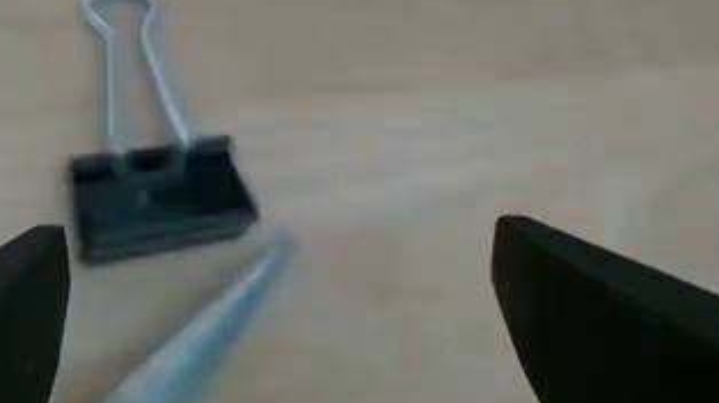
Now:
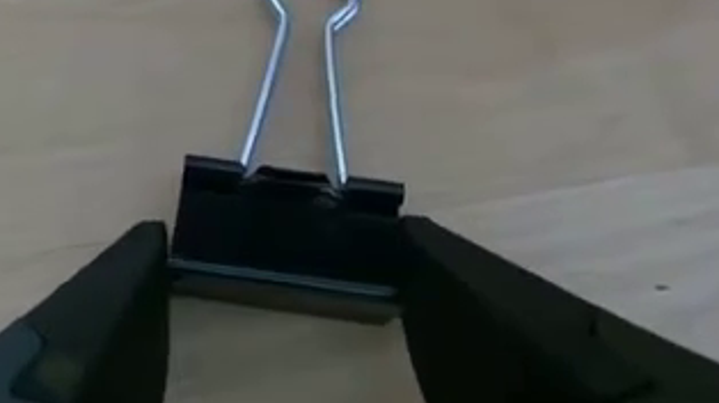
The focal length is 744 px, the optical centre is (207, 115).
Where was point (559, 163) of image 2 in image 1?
[528, 73]
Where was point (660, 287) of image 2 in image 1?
[582, 153]
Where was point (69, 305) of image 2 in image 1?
on the gripper
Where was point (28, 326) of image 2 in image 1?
on the gripper
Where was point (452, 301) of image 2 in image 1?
on the gripper
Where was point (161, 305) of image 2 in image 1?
on the gripper
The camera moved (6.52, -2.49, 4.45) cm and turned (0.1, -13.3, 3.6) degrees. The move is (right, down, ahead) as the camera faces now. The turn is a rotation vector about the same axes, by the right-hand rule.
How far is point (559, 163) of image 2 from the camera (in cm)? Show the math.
Match in image 1: (528, 73)
Lens distortion: small
With the camera's turn undone = (528, 73) rotated by (-0.1, 13.3, -3.6) degrees = (756, 39)
Parallax in x = 756 - 559 = 197 px
Pixels from centre = 756 - 207 = 549 px
Depth = (focal length * move right - pixels from centre * move ahead) / parallax = (744 * 6.52 - 549 * 4.45) / 197 = (4850.88 - 2443.05) / 197 = 2407.83 / 197 = 12.2 cm
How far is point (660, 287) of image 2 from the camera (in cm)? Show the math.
Match in image 1: (582, 153)
Lens distortion: small
With the camera's turn undone = (582, 153) rotated by (-0.1, 13.3, -3.6) degrees = (834, 127)
Parallax in x = 834 - 660 = 174 px
Pixels from centre = 834 - 207 = 627 px
Depth = (focal length * move right - pixels from centre * move ahead) / parallax = (744 * 6.52 - 627 * 4.45) / 174 = (4850.88 - 2790.15) / 174 = 2060.73 / 174 = 11.8 cm
